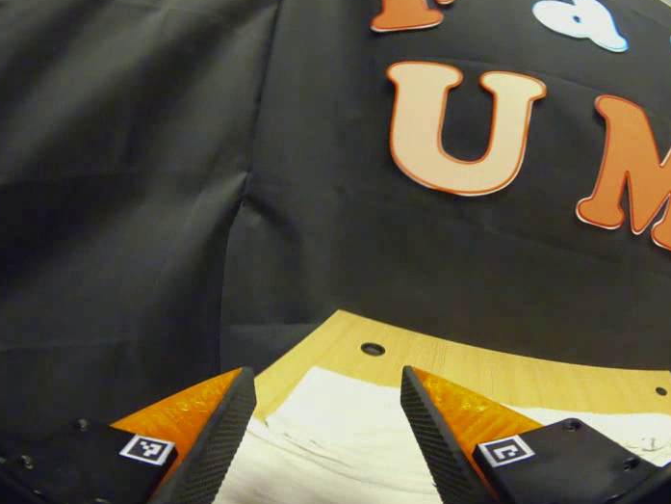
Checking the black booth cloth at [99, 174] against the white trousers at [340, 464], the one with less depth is the white trousers.
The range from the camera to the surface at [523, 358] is 63.7 cm.
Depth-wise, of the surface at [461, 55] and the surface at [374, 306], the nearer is the surface at [461, 55].
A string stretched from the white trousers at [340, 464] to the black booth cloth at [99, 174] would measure 64.1 cm.
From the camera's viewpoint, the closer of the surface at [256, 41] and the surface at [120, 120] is the surface at [120, 120].
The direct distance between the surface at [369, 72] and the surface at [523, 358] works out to 86.3 cm.
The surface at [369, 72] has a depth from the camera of 56.6 cm.
